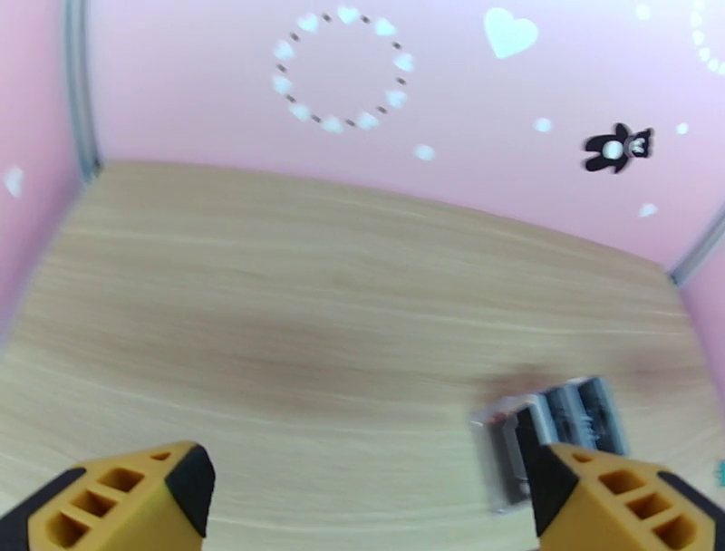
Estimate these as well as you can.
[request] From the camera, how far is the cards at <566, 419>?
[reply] About 29cm from the camera.
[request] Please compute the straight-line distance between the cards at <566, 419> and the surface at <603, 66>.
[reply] I'd say 44cm.
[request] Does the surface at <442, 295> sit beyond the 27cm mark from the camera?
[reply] yes
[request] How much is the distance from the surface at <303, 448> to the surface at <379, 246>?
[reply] Just about 25cm.
